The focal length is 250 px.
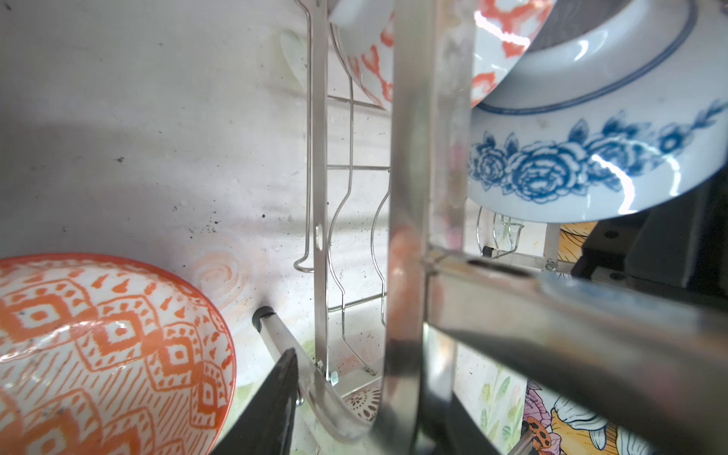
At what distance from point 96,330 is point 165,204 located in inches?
2.61

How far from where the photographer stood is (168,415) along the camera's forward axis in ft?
0.441

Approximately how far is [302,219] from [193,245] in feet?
0.238

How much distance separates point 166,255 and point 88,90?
8.5 cm

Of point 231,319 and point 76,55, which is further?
point 231,319

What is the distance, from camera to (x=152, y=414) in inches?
5.33

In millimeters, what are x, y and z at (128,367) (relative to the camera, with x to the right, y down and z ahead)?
(-120, 74, 136)

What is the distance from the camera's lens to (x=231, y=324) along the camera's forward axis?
17.4 centimetres

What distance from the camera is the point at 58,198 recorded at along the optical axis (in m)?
0.123

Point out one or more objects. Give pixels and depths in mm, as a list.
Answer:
- diamond-patterned bowl (110, 355): 132 mm

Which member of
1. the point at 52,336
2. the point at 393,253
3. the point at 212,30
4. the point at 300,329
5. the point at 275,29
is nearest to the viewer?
the point at 393,253

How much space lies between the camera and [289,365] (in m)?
0.085

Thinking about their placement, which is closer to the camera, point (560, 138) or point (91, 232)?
point (560, 138)

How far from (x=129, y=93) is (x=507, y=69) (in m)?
0.178

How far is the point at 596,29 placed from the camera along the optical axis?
9.0 cm

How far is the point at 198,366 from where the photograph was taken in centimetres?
13.8

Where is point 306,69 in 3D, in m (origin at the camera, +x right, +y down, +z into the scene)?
(-0.035, -0.102, 0.186)

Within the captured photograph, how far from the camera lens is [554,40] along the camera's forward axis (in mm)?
97
